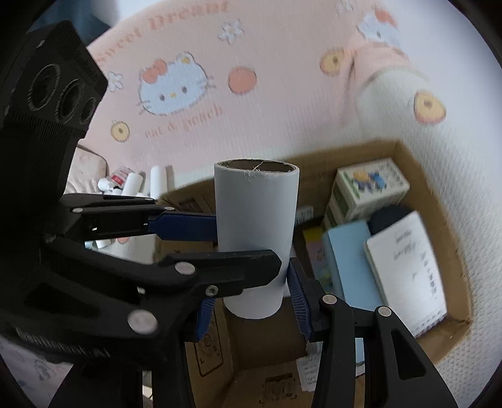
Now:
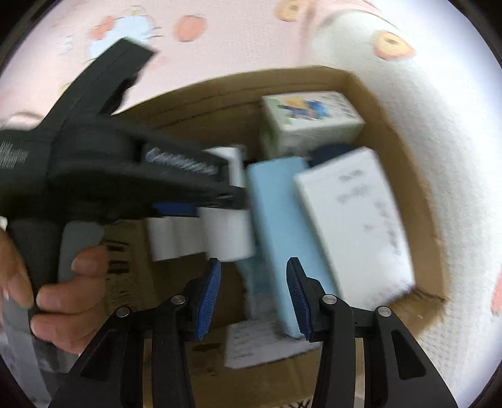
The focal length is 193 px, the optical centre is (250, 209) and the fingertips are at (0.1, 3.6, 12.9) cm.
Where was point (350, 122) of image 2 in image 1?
[400, 188]
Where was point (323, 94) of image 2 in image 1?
[379, 165]
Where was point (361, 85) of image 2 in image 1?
[407, 152]
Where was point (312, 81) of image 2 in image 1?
[371, 153]
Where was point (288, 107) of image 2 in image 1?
[357, 181]
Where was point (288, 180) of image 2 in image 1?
[356, 244]
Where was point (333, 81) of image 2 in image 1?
[387, 151]
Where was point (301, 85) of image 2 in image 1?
[363, 156]
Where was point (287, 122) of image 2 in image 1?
[356, 195]
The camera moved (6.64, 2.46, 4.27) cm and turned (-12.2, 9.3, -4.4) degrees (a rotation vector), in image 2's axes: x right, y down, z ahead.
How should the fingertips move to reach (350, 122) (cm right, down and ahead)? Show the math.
Same point in image 1: (400, 188)
Lens distortion: too large to triangulate
Estimated depth: about 14.3 cm
Right of the camera: about 8.9 cm
Down from the camera: about -7.7 cm
From the fingertips = (right, down, depth) - fingertips = (8.9, -7.7, 14.3) - (0.1, 3.6, 12.9) = (8.8, -11.3, 1.4) cm
Between the fingers? no
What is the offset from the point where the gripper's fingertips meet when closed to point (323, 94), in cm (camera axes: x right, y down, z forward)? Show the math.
Same point in image 1: (379, 165)
Lens distortion: too large to triangulate
Estimated depth: about 15.4 cm
Right of the camera: about 7.1 cm
Down from the camera: about -11.1 cm
From the fingertips = (right, down, depth) - fingertips = (7.1, -11.1, 15.4) - (0.1, 3.6, 12.9) = (7.0, -14.7, 2.5) cm
Between the fingers? no
